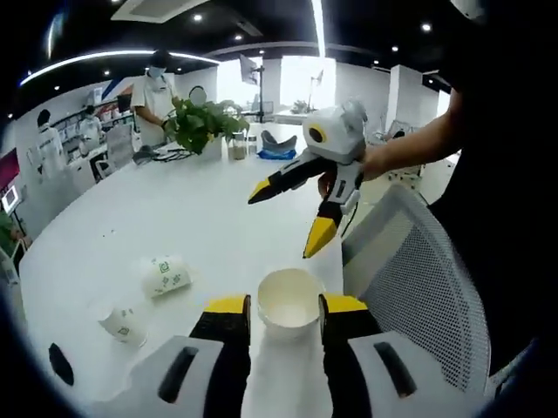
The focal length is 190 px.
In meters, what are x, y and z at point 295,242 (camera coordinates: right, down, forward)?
(0.026, 0.073, 0.384)

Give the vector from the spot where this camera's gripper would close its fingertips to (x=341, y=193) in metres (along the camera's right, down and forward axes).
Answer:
(0.070, -0.067, 0.083)

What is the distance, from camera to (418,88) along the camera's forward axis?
3011mm

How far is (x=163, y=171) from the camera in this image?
27.73 inches

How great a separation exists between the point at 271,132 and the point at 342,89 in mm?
4594

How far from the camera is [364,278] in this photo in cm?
33.1

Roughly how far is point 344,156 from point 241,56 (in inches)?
84.75

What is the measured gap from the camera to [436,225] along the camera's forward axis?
19.5 cm

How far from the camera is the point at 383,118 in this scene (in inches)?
175.37

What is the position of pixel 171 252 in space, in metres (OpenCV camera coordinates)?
(-0.236, 0.093, 0.331)

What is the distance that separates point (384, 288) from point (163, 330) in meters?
0.37

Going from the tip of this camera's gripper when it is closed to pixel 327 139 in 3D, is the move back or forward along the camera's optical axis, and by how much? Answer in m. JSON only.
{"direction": "forward", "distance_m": 0.087}

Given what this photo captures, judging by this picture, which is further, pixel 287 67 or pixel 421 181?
pixel 287 67

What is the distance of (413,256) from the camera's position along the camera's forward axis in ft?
0.76

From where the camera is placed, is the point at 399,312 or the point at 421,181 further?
the point at 421,181

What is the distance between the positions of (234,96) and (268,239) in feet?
18.94

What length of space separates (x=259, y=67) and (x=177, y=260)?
2.46m

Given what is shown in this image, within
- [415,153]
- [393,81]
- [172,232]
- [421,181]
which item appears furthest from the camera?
[393,81]

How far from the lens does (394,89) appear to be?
3484 mm

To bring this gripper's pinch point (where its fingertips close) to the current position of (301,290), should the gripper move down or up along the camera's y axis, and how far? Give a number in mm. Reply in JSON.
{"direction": "down", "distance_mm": 43}

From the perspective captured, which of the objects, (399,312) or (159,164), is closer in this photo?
(399,312)

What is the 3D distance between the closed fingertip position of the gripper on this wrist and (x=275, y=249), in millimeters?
244

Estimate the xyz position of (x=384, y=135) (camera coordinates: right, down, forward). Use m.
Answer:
(1.960, -1.400, 2.959)

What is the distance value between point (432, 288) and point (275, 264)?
10.68 inches

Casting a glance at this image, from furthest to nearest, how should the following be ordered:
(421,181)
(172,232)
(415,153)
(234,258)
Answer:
(421,181)
(172,232)
(234,258)
(415,153)

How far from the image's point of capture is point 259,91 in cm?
206.6

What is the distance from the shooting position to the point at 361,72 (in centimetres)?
403.8
